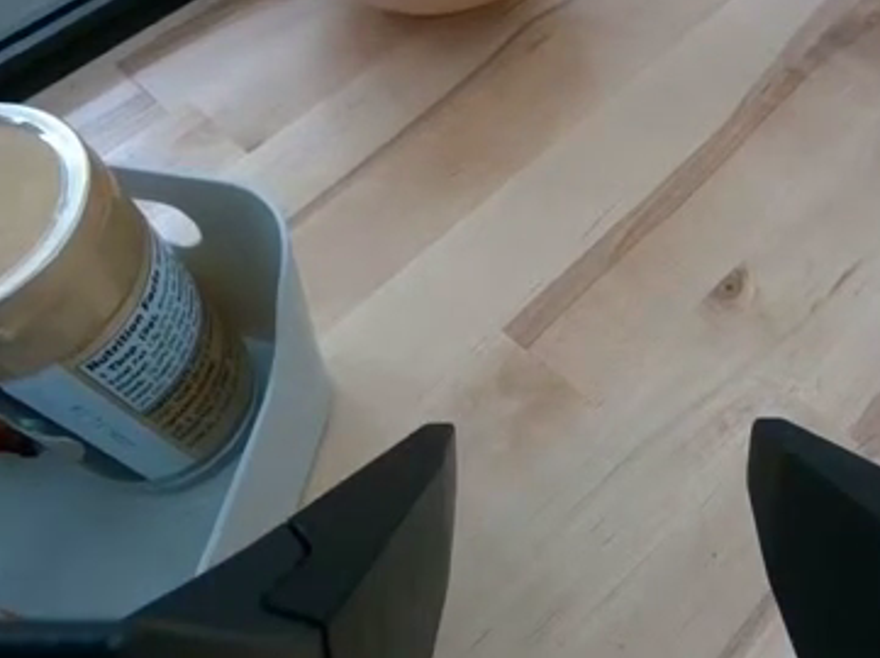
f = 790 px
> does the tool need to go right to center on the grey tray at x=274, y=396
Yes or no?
No.
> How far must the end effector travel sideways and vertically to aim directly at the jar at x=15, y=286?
10.9 cm to the left, 0.9 cm up.
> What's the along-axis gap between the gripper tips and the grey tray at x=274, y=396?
Around 8.5 cm.
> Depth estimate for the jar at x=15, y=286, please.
Around 15.0 cm.
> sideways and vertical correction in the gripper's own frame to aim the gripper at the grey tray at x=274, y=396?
7.6 cm to the left, 3.3 cm down.
